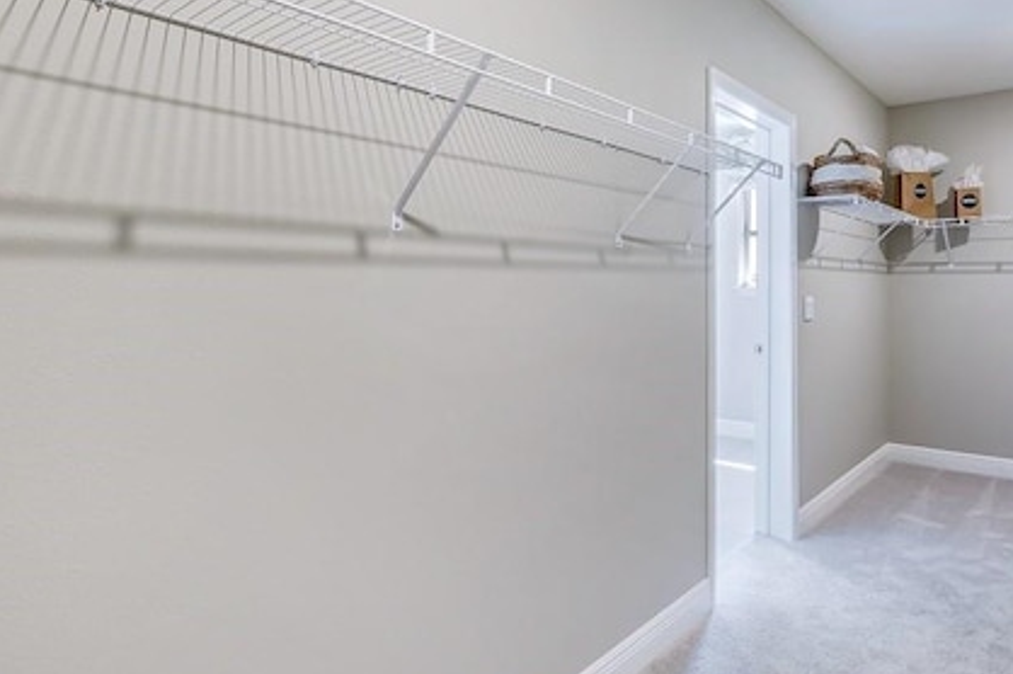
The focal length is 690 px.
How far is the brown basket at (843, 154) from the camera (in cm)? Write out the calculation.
Endpoints: (811, 162), (884, 162)
True size ≈ 33.7 cm
Size in pixels = 884 - 811 = 73 px
Depth = focal length * true size / size in pixels = 690 * 33.7 / 73 = 318.5 cm
